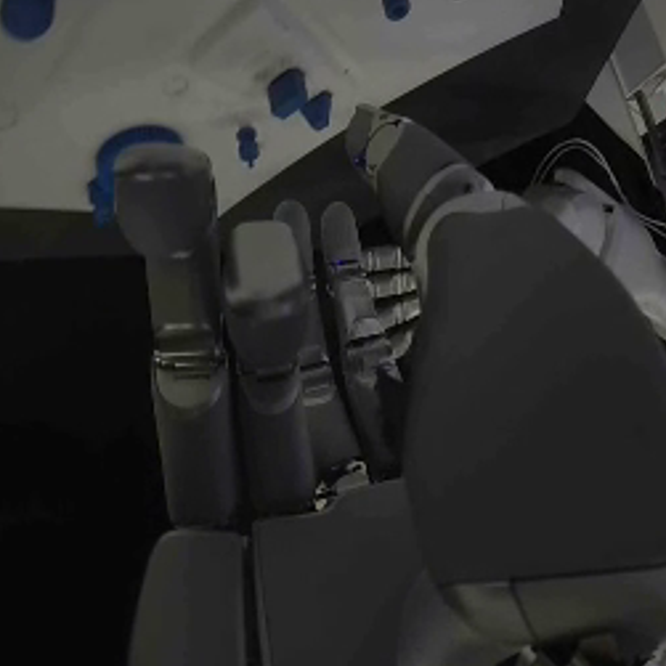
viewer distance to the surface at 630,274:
35.7cm
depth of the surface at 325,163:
37.0cm
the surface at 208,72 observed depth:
18.1cm
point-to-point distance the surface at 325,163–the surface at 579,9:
28.3cm
